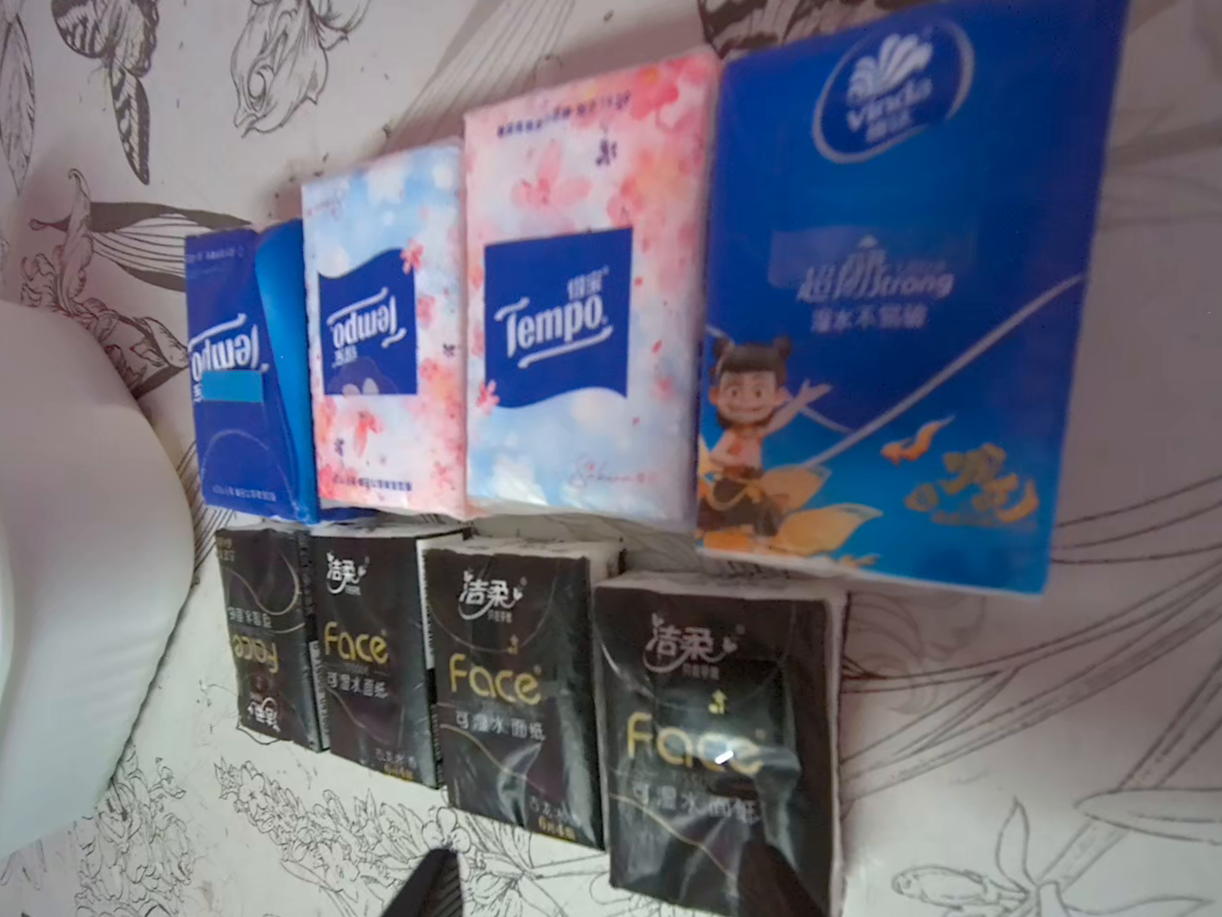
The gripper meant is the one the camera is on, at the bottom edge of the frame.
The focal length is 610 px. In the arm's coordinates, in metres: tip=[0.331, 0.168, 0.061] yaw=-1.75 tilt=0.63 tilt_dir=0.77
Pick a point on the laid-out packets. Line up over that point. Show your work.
Laid-out packets: at (555, 379)
Spot straight below the gripper: (679, 798)
Error right in the image ≈ -0.025 m
Error up in the image ≈ 0.075 m
Image right, in the arm's axes = (cos(yaw), sin(yaw)) = (cos(-1.75), sin(-1.75)) = (-0.178, -0.984)
Image up, in the arm's axes = (-sin(yaw), cos(yaw)) = (0.984, -0.178)
Move = error right * image right + error up * image up = -0.025 * (-0.178, -0.984) + 0.075 * (0.984, -0.178) = (0.078, 0.011) m
Target = tip + move = (0.331, 0.168) + (0.078, 0.011) = (0.409, 0.179) m
Length of the move = sqrt(0.078^2 + 0.011^2) = 0.079 m
Lined up already (within 0.02 m)? 0.079 >= 0.02, so no
